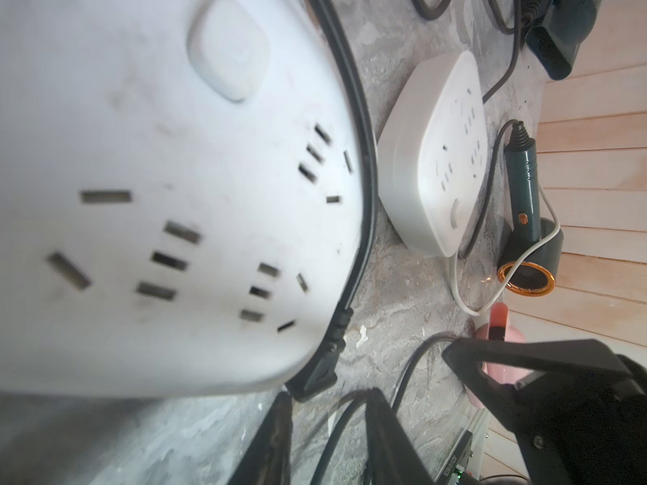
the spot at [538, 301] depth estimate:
566 millimetres
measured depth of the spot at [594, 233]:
501 millimetres
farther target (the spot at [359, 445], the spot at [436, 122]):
the spot at [359, 445]
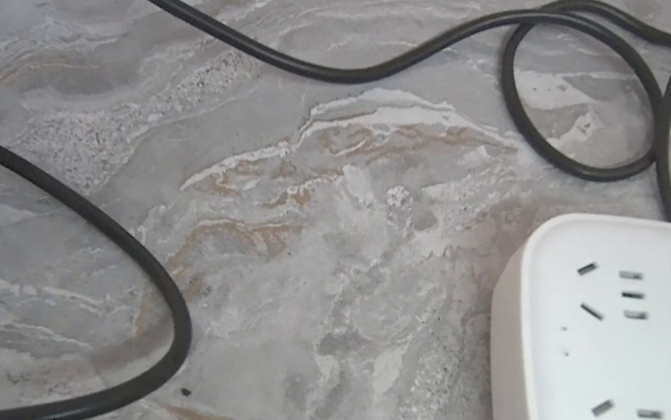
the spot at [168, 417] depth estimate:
165 millimetres
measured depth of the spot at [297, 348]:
179 millimetres
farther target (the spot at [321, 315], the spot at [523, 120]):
the spot at [523, 120]
